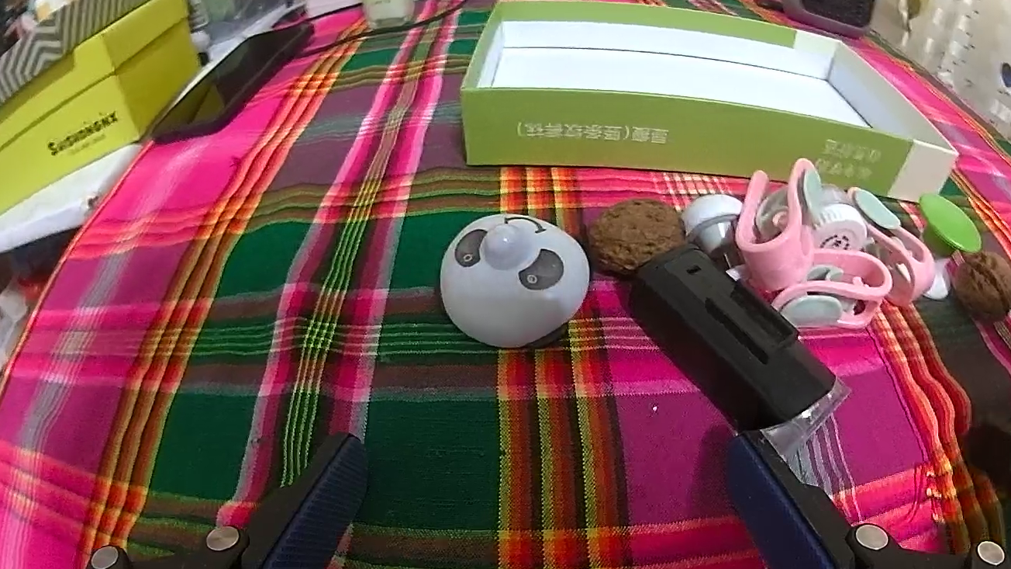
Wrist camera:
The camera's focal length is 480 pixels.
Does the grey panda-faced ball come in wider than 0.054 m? no
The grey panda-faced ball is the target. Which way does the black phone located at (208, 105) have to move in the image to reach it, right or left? right
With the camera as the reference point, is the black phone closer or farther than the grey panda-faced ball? farther
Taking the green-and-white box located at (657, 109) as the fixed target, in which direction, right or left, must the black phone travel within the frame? right
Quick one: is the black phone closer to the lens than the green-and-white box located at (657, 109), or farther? farther
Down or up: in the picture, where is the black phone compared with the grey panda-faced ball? up
